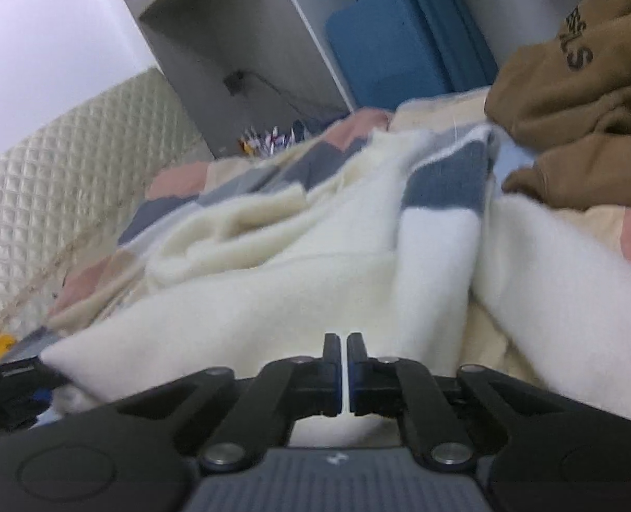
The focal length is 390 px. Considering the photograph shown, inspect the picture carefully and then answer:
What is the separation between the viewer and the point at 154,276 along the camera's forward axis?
18.80 inches

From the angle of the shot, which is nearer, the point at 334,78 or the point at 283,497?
the point at 283,497

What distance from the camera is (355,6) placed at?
129.5 centimetres

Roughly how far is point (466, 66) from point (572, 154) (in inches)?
76.34

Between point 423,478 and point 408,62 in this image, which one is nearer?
point 423,478

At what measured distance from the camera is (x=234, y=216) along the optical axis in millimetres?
489

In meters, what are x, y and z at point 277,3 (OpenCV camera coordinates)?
(-0.175, -1.047, 1.357)

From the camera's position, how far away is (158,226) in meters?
0.75

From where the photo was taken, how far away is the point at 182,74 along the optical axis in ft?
4.62

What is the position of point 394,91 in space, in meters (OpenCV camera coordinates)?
(0.313, -0.665, 1.432)

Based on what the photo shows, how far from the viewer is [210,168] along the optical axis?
3.208 feet

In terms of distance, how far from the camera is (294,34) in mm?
1430

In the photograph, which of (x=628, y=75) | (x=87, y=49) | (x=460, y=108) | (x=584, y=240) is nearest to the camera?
(x=584, y=240)

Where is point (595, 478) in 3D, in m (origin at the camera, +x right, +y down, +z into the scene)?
(0.042, 0.035, 0.040)

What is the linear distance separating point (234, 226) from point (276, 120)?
1.33 m

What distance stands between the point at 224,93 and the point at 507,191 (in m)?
1.50

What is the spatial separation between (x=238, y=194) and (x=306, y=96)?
95.7cm

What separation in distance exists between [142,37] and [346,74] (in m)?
0.87

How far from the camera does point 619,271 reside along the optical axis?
0.17 metres

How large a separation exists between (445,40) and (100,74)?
176.0cm

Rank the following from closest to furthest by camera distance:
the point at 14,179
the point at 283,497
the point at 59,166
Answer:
the point at 283,497
the point at 14,179
the point at 59,166

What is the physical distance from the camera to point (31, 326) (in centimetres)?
82.4
